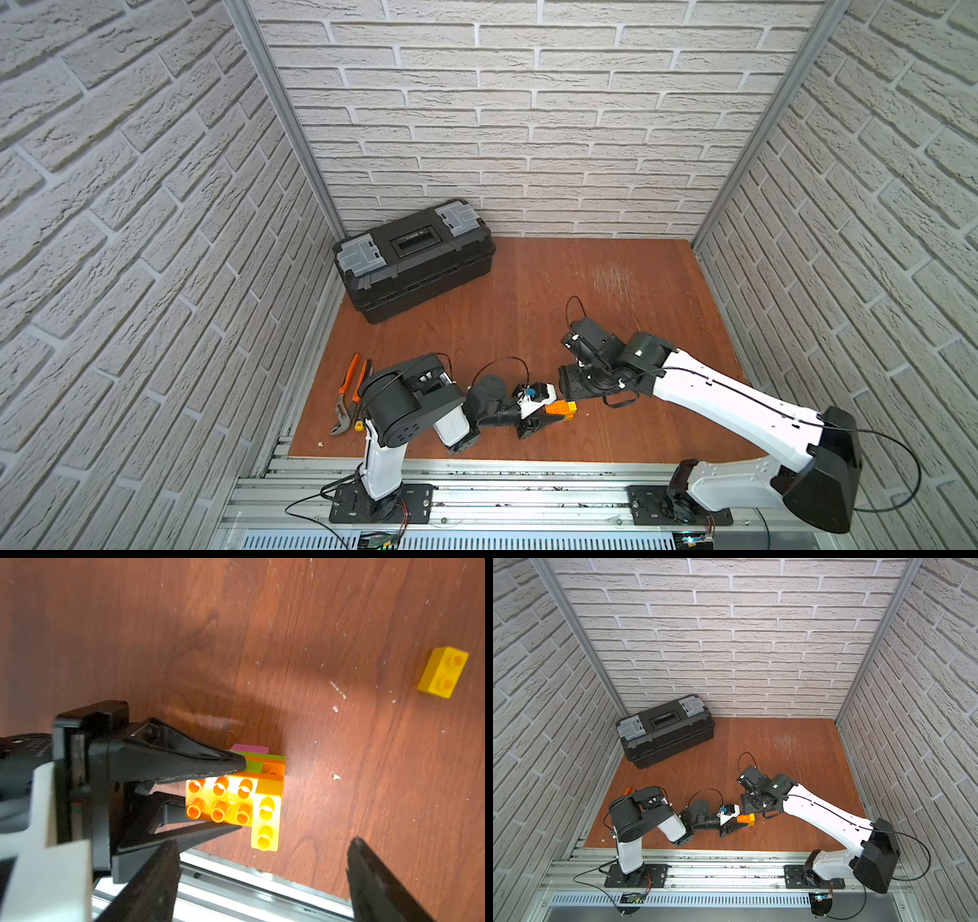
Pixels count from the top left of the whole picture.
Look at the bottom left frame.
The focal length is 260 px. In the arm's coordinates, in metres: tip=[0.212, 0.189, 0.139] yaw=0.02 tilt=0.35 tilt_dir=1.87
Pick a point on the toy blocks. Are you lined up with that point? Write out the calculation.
Toy blocks: at (228, 798)
Going straight down, the gripper lands at: (278, 777)
Gap right in the image: about -0.031 m
Gap up in the image: about -0.011 m
Image right, in the arm's axes = (cos(yaw), sin(yaw)) = (cos(0.02), sin(0.02)) = (1.000, 0.020)
Image up, in the arm's axes = (-sin(yaw), cos(yaw)) = (-0.020, 1.000)
Move = gap right * image right + gap up * image up = -0.031 * (1.000, 0.020) + (-0.011) * (-0.020, 1.000) = (-0.031, -0.012) m
New position = tip + move = (0.212, 0.189) + (-0.031, -0.012) = (0.181, 0.177) m
Length of the move = sqrt((-0.031)^2 + (-0.012)^2) = 0.033 m
Lined up (within 0.02 m)? 0.033 >= 0.02, so no
